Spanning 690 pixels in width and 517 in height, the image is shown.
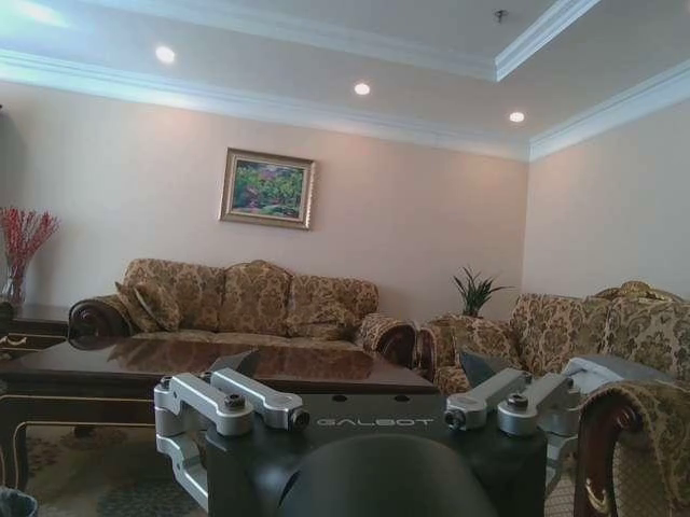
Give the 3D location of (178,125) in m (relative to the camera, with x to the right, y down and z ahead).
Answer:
(-1.414, -1.202, 3.691)

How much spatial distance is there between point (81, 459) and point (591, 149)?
13.671 feet

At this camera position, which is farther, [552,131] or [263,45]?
[552,131]

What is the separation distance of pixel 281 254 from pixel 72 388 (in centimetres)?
238.4

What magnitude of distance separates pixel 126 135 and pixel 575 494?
154.20 inches

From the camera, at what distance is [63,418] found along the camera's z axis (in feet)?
5.044

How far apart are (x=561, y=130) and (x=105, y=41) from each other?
3.936 m

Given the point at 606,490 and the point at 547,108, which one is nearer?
the point at 606,490

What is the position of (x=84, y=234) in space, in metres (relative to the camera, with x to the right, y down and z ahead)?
(-2.129, -0.232, 3.503)

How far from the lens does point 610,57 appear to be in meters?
2.763

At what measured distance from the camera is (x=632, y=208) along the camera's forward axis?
121.36 inches

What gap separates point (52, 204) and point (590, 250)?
4449mm

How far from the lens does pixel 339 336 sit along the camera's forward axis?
3369mm

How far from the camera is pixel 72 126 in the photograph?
3.518 metres

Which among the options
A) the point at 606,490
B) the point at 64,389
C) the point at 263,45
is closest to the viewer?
the point at 606,490

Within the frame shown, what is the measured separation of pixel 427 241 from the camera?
13.416ft

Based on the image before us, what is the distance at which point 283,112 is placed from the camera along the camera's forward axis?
12.677ft

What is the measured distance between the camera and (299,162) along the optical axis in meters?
3.871

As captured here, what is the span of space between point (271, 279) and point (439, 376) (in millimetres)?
1635

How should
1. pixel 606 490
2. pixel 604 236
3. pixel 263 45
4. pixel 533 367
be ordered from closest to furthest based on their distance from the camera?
1. pixel 606 490
2. pixel 533 367
3. pixel 263 45
4. pixel 604 236

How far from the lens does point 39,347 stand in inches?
103.47

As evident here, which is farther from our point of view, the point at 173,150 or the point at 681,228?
the point at 173,150

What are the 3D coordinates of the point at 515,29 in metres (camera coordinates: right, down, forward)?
(1.166, -1.538, 2.756)
